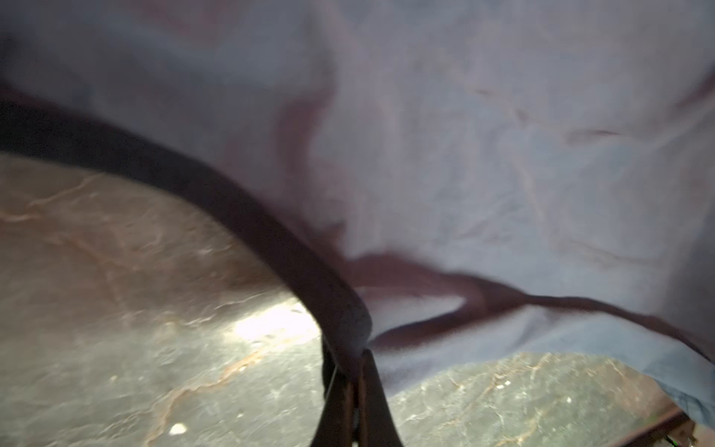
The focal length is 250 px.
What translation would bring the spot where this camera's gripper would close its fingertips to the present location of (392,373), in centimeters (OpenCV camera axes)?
(2.3, 3.9, 6.1)

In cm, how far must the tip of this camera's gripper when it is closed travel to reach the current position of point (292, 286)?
4.9

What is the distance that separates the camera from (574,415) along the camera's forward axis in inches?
9.98

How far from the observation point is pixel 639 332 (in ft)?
0.81

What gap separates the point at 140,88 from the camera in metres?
0.10

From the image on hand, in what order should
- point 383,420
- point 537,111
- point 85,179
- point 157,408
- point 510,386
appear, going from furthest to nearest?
point 510,386, point 537,111, point 157,408, point 85,179, point 383,420

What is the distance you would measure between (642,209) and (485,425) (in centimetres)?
21.6

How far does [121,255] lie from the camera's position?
0.339 feet

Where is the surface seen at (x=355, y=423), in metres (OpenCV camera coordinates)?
(0.000, 0.057, 0.075)

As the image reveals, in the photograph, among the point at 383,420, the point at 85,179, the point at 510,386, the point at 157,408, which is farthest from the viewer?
the point at 510,386

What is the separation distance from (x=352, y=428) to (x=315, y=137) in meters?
0.10

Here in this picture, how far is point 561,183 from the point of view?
0.561ft

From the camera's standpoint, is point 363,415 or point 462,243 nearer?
point 363,415

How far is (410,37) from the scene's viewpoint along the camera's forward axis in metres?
0.12

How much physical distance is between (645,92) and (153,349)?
0.35m

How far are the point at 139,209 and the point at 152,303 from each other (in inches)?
1.54

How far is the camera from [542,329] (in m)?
0.20

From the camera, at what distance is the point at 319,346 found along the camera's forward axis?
141 mm

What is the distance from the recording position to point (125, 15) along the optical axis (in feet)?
0.29

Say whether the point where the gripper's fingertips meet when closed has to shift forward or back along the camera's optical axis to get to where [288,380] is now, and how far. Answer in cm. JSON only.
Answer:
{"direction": "forward", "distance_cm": 4.2}

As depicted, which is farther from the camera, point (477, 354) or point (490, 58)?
point (477, 354)

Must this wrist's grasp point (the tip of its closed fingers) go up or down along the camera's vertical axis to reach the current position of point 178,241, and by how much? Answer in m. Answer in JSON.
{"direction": "up", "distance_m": 0.042}

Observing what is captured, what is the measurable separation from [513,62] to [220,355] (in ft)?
0.70

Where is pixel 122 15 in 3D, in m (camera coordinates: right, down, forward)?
(-0.083, -0.068, 0.089)

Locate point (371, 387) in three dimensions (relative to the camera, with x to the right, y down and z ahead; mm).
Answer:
(5, 46, 74)

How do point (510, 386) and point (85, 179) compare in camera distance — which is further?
point (510, 386)
